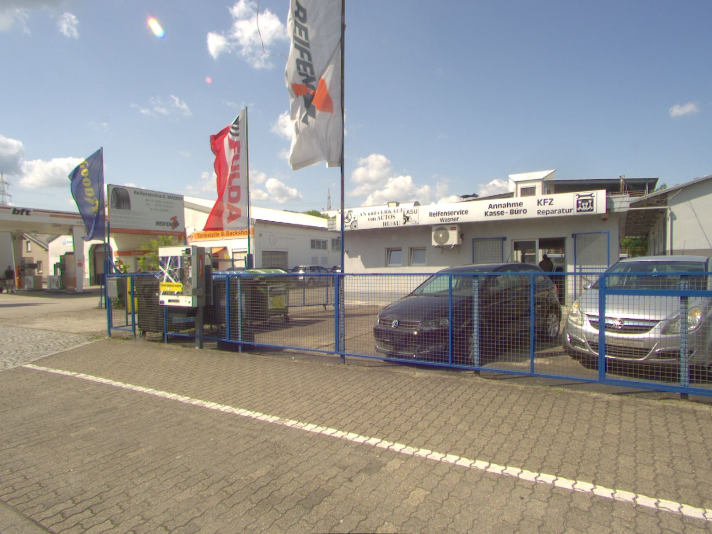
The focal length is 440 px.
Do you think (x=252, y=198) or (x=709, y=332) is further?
(x=252, y=198)

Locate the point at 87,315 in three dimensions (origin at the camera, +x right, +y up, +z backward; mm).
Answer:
(-8718, -1525, -14190)

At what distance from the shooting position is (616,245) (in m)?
12.5

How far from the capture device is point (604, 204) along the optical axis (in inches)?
475

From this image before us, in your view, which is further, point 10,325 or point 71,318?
point 71,318

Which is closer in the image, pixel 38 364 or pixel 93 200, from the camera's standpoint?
pixel 38 364

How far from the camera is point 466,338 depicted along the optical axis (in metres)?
5.86

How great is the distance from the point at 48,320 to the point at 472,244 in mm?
13296

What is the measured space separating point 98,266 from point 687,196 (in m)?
48.1

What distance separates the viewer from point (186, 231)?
11.1 m

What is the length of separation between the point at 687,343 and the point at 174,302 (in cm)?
752

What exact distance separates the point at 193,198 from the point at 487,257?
32346mm

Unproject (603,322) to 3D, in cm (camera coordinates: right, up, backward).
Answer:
(258, -56, -455)

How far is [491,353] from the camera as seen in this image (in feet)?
23.7

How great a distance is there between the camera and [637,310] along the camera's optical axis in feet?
16.3

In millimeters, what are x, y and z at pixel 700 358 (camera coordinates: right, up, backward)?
(3820, -970, -4809)

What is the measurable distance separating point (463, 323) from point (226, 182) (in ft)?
31.9

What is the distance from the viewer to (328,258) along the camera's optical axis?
37.5m

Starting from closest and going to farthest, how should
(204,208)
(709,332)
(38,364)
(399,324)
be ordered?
(709,332), (399,324), (38,364), (204,208)

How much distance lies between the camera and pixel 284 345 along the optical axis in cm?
841

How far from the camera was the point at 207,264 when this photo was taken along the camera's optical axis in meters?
7.95

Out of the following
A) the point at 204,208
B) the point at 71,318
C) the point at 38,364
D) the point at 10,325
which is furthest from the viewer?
the point at 204,208

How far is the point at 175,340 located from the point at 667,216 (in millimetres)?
33830
